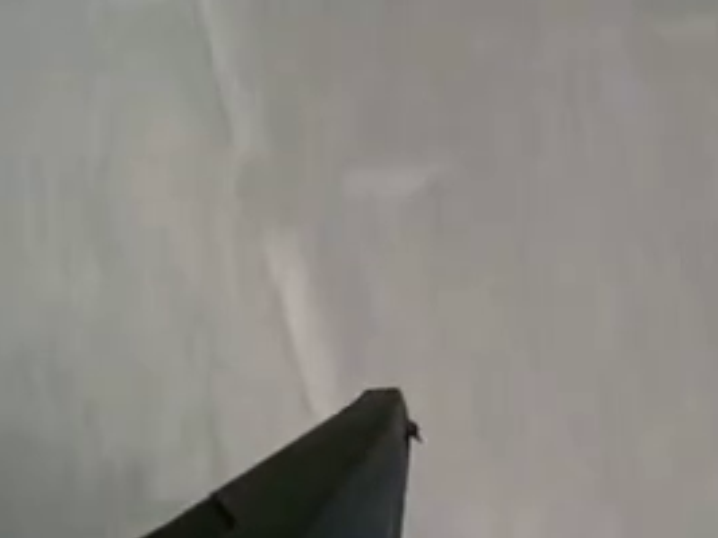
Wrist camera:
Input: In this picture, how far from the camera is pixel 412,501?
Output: 227 mm.
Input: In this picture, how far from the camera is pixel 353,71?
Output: 249 mm.
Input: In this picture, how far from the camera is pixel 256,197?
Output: 230 mm.
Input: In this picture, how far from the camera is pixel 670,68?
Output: 293 mm.
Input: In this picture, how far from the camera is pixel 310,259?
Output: 232 mm.
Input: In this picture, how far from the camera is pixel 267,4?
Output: 244 mm.
